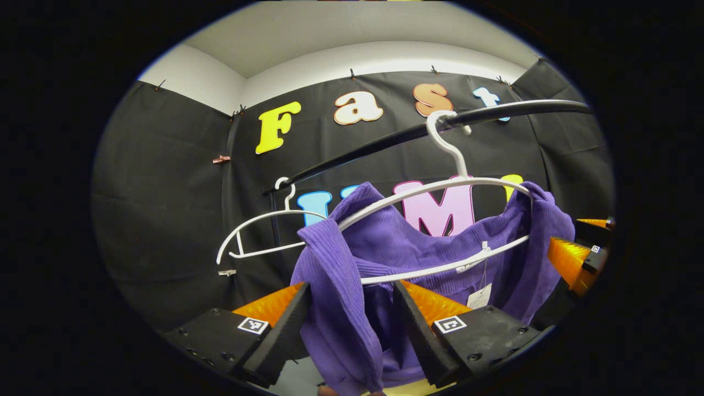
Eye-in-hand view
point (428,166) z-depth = 63.1 cm
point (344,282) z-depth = 9.8 cm
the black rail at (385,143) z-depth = 21.3 cm
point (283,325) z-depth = 7.0 cm
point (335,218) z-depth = 14.3 cm
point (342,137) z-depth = 73.4 cm
